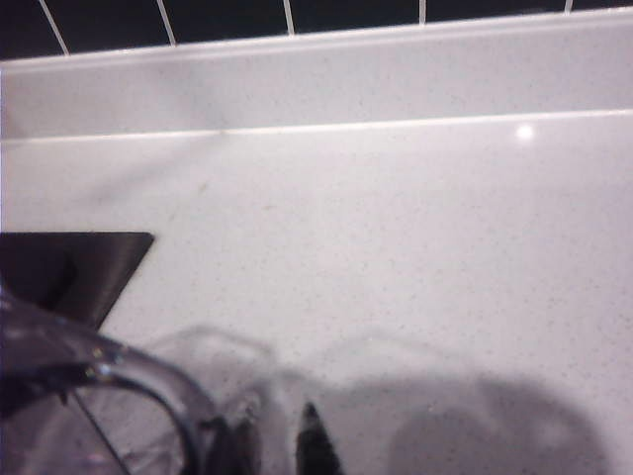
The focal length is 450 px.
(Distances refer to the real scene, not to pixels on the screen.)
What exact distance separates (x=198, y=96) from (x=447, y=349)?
0.227 m

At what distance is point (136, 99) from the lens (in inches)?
11.96

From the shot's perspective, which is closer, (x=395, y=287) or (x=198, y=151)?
(x=395, y=287)

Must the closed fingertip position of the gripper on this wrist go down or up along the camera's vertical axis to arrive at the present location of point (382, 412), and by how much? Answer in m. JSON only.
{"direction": "down", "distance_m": 0.019}

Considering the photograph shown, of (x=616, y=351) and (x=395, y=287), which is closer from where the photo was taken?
(x=616, y=351)

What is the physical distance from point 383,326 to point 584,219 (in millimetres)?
107

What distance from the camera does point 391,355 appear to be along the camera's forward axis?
16.0cm

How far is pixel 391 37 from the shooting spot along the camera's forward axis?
0.849 ft

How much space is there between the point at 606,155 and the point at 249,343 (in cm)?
20.4

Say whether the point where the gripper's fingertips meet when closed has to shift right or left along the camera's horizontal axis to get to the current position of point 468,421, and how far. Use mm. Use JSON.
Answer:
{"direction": "right", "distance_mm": 54}

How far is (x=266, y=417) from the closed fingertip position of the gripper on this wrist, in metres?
0.058

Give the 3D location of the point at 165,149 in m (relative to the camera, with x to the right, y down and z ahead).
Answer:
(-0.105, -0.058, 0.303)

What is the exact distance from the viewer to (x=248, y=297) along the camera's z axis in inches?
7.51

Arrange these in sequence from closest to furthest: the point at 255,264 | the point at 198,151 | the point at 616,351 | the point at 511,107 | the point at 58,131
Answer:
the point at 616,351, the point at 255,264, the point at 511,107, the point at 198,151, the point at 58,131

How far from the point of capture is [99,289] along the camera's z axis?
198 millimetres

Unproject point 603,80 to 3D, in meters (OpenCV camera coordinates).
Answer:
(0.158, -0.087, 0.252)

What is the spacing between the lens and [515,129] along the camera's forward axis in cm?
26.6

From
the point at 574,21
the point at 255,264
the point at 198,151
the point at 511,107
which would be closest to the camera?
the point at 255,264

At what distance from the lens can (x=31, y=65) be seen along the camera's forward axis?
0.992ft

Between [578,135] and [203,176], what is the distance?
0.217 metres

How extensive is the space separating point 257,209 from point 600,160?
0.180 meters

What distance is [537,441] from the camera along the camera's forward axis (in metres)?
0.131

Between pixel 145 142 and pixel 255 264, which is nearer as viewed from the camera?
pixel 255 264

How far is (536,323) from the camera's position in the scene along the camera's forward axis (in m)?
0.163

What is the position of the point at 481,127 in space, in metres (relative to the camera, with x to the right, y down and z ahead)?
(0.096, -0.066, 0.273)

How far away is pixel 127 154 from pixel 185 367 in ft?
0.624

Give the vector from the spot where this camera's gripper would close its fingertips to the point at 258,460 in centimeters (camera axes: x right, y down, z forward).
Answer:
(-1.0, 3.1, 4.2)
